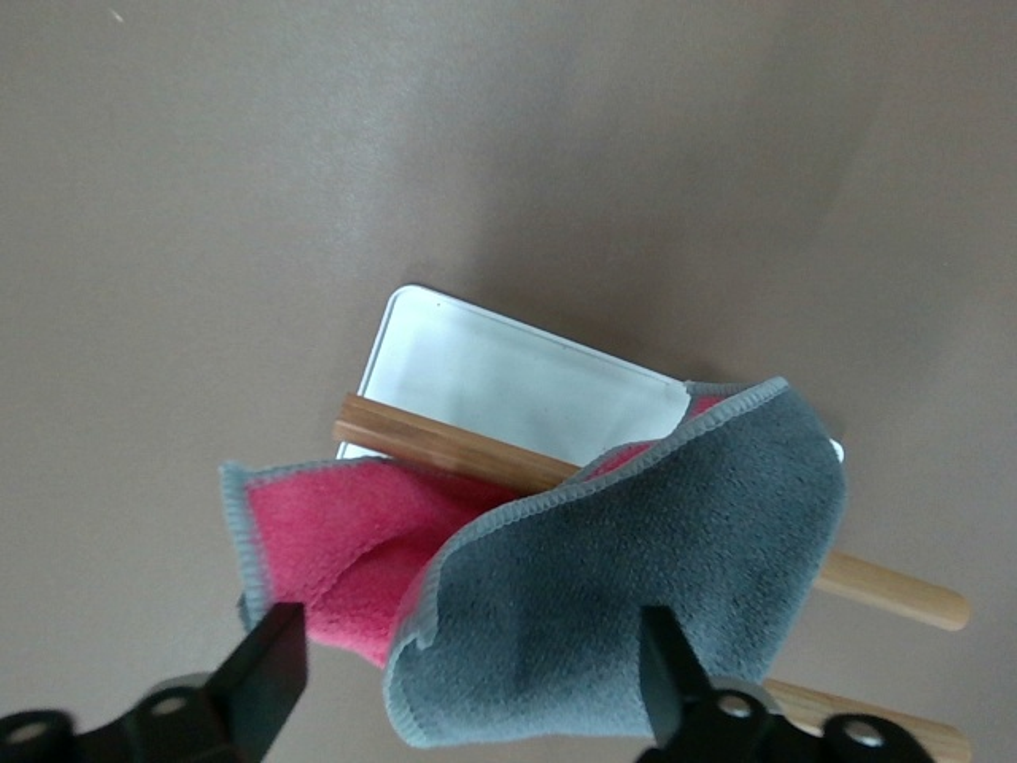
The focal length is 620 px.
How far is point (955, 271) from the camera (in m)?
0.299
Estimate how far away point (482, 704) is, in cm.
16.1
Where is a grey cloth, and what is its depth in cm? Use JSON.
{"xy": [715, 525], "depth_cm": 16.9}
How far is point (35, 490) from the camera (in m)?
0.290
